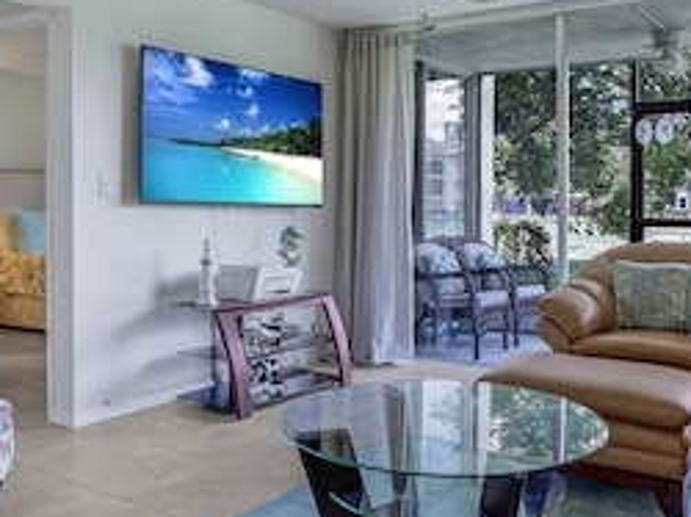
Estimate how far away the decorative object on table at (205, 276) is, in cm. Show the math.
Opposite edges: (209, 238), (204, 306)
Actual size: about 37.4 cm
Size in pixels = sqrt((209 - 204)^2 + (306 - 238)^2) = 68 px
Focal length: about 760 px
Depth = focal length * actual size / size in pixels = 760 * 37.4 / 68 = 418.0 cm
